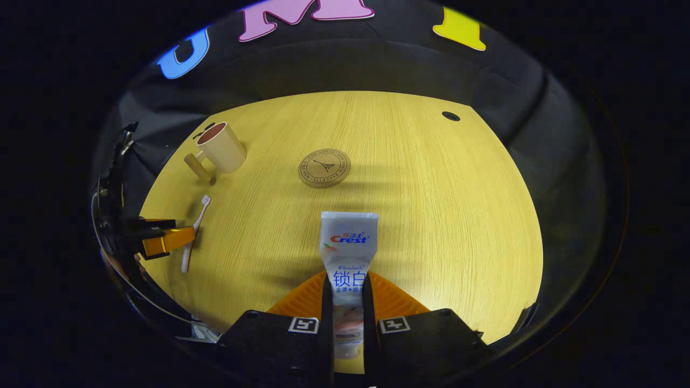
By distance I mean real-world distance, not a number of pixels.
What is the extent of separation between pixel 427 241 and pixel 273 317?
0.690ft

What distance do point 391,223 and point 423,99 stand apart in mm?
496

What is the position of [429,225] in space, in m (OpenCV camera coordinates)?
(0.120, 0.043, 0.224)

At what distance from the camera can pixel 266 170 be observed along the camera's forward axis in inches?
12.05

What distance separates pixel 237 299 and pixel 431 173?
39.5 centimetres

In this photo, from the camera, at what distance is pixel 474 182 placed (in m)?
0.259

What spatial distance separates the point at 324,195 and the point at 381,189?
0.292ft

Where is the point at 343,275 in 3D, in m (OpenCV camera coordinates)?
(-0.001, 0.064, 0.117)

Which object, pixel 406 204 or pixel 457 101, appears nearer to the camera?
pixel 406 204

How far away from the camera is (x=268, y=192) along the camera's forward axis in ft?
0.910

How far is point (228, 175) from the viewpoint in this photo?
1.018ft

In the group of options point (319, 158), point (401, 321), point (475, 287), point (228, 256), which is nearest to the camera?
point (401, 321)

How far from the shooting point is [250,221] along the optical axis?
249mm

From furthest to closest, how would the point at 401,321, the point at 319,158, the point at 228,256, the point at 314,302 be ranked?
the point at 319,158 → the point at 228,256 → the point at 314,302 → the point at 401,321

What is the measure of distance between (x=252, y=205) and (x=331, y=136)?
0.221 m

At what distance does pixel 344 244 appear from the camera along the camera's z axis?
120mm

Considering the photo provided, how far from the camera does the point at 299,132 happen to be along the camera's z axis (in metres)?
0.364

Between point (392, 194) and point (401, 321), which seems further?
point (392, 194)

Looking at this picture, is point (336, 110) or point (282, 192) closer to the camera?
point (282, 192)

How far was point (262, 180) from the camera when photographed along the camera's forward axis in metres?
0.294

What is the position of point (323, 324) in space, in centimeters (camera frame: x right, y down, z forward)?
(-1.1, 7.4, 6.7)

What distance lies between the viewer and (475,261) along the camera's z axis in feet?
0.604

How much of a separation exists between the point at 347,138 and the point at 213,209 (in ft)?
1.043
